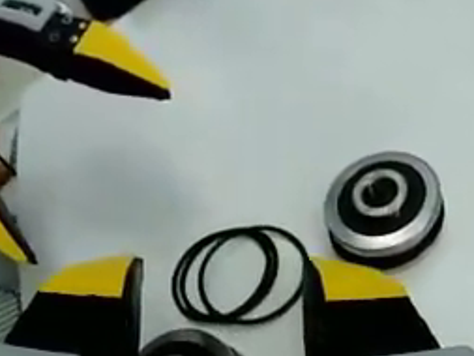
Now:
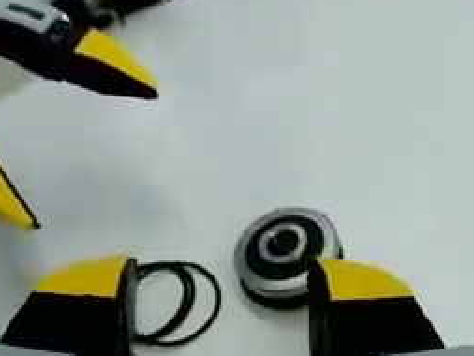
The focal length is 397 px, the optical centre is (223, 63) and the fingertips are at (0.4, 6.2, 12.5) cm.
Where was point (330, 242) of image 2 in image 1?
[432, 190]
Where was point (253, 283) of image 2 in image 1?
[349, 242]
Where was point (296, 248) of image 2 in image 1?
[396, 197]
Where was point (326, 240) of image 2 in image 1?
[428, 188]
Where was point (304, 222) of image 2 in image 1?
[401, 167]
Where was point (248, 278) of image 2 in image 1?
[342, 236]
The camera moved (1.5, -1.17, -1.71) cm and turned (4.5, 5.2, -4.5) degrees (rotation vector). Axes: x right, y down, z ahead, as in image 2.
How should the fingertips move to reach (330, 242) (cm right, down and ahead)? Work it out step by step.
In image 1: (432, 190)
Lens distortion: too large to triangulate
Depth ≈ 13.3 cm
Right of the camera ≈ 4.0 cm
Down from the camera ≈ 6.6 cm
From the fingertips = (right, down, depth) - fingertips = (4.0, 6.6, 13.3) - (0.4, 6.2, 12.5) = (3.6, 0.4, 0.8) cm
Is that point where the fingertips would close? maybe
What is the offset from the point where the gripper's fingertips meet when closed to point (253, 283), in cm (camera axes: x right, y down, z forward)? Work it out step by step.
In image 1: (349, 242)
Lens distortion: too large to triangulate
Depth ≈ 13.1 cm
Right of the camera ≈ 1.1 cm
Down from the camera ≈ 8.2 cm
From the fingertips = (right, down, depth) - fingertips = (1.1, 8.2, 13.1) - (0.4, 6.2, 12.5) = (0.7, 2.0, 0.6) cm
Is that point where the fingertips would close? no
